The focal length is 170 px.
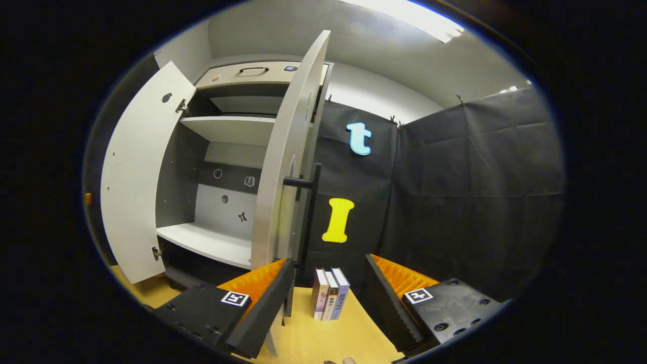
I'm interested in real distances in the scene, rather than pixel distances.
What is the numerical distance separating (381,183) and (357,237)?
43.3 cm

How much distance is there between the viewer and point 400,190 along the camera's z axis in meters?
0.990

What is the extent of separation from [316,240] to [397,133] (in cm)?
104.5

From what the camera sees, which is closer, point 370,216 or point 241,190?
point 241,190

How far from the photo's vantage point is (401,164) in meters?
1.021

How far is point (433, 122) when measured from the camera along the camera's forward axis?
0.782m

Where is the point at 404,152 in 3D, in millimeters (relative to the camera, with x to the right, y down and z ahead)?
(561, -266, 1003)

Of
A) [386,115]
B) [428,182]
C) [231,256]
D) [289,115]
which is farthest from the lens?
[386,115]

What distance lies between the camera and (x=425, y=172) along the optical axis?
822mm

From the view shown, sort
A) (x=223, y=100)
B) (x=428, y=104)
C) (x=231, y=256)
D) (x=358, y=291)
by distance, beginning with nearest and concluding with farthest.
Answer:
(x=231, y=256), (x=223, y=100), (x=358, y=291), (x=428, y=104)

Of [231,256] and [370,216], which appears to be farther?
[370,216]

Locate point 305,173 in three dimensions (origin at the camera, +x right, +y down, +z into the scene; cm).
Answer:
(-4.2, -3.2, 36.1)

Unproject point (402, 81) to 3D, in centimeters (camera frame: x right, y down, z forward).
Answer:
(99.1, -149.7, 144.6)

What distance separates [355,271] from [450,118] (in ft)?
4.269

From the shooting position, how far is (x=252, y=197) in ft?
1.961

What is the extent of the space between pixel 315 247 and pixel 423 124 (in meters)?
1.175

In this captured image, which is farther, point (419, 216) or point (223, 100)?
point (419, 216)

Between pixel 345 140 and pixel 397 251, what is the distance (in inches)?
34.92

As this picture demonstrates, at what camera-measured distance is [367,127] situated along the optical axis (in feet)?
3.453

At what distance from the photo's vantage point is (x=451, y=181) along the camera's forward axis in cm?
65.1

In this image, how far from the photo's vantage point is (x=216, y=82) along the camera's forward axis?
1.169ft

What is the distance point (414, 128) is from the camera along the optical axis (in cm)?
94.1

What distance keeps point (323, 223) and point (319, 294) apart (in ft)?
1.775
